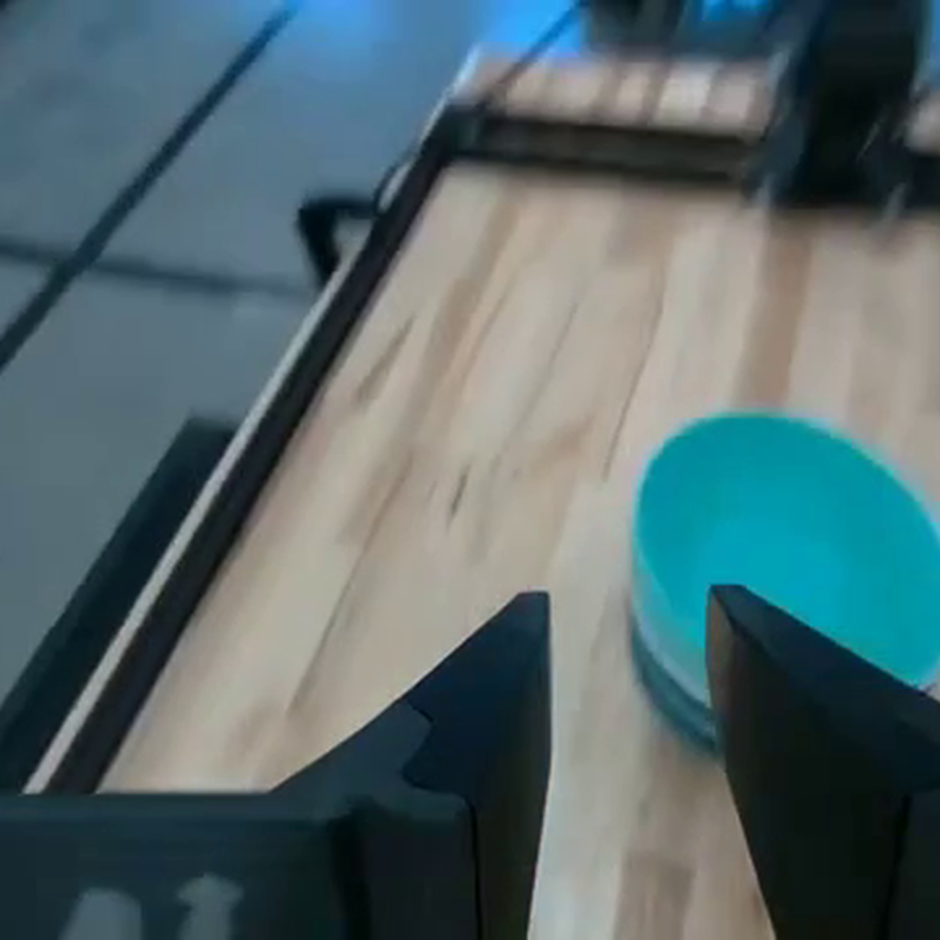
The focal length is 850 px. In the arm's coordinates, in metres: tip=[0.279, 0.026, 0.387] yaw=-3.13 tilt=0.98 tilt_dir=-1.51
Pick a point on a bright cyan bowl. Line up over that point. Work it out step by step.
Bright cyan bowl: at (795, 554)
Going straight down, the gripper lands: below the image
Gap right in the image ≈ 0.095 m
Gap up in the image ≈ 0.176 m
Image right, in the arm's axes = (cos(yaw), sin(yaw)) = (cos(-3.13), sin(-3.13)) = (-1.000, -0.012)
Image up, in the arm's axes = (-sin(yaw), cos(yaw)) = (0.012, -1.000)
Move = gap right * image right + gap up * image up = 0.095 * (-1.000, -0.012) + 0.176 * (0.012, -1.000) = (-0.093, -0.177) m
Target = tip + move = (0.279, 0.026) + (-0.093, -0.177) = (0.186, -0.151) m
Length of the move = sqrt((-0.093)^2 + (-0.177)^2) = 0.200 m
Lined up to begin with (within 0.02 m)? 0.200 >= 0.02, so no
